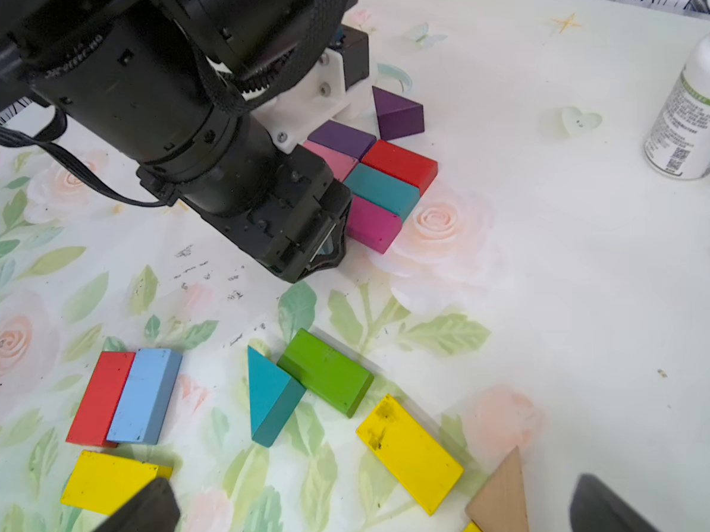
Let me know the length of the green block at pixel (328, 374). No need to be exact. around 6 cm
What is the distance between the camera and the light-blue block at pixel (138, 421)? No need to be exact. around 26 cm
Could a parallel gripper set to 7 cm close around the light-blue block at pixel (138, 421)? yes
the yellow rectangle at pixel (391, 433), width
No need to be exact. around 3 cm
